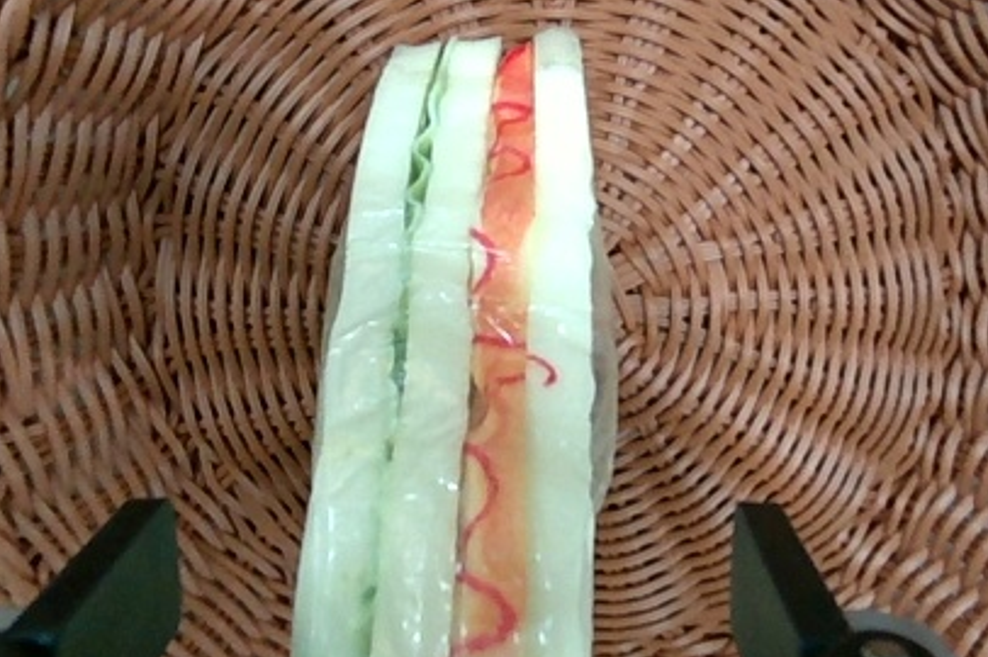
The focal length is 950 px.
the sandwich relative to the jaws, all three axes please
right by 0.001 meters; up by 0.019 meters; forward by 0.008 meters

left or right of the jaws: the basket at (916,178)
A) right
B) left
A) right

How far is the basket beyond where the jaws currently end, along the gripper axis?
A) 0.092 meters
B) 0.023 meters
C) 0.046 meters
A) 0.092 meters

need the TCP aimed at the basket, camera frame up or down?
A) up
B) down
A) up

